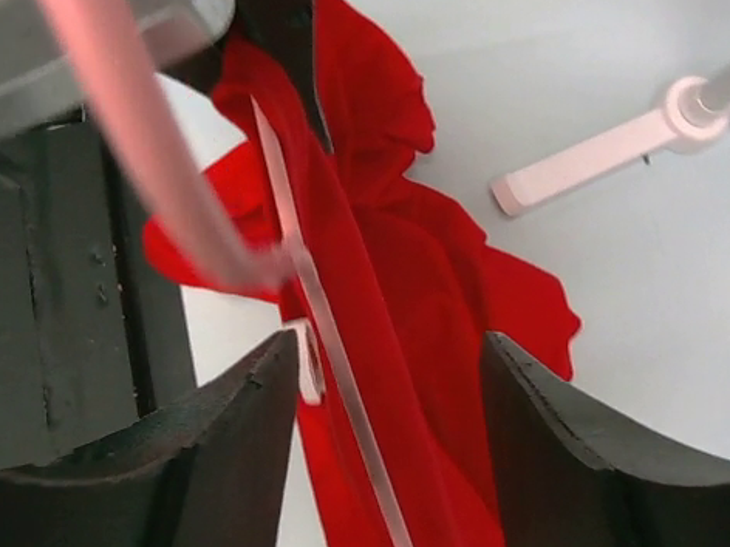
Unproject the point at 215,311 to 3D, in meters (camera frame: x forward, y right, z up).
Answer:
(0.451, -0.109, -0.028)

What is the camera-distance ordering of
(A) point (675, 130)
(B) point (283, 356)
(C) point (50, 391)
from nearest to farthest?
(B) point (283, 356), (C) point (50, 391), (A) point (675, 130)

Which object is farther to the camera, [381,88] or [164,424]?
[381,88]

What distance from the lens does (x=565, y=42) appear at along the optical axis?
507 mm

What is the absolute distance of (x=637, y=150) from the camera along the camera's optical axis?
0.471 m

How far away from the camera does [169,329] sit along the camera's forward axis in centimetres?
44.9

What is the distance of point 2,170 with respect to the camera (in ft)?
1.503

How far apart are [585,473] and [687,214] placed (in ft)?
1.581

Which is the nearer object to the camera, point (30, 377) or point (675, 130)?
point (30, 377)

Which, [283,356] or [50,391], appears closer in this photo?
[283,356]

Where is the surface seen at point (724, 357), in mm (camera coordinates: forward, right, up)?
(459, 283, -66)

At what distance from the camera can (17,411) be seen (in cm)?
42.5

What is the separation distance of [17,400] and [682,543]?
46.7cm

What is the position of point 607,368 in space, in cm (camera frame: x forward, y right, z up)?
(45.3, 18.5, -7.3)

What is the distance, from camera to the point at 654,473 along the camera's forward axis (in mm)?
64

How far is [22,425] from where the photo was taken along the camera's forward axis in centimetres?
42.3

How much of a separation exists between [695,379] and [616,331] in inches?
2.82

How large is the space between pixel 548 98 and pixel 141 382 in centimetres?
38.8

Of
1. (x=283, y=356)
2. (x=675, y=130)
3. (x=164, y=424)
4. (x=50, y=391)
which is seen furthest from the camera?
(x=675, y=130)

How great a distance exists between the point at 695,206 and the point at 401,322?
0.270 m

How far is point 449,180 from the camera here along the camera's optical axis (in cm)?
47.7

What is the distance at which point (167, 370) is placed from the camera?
1.456 ft

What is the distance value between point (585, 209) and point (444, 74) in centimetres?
15.9
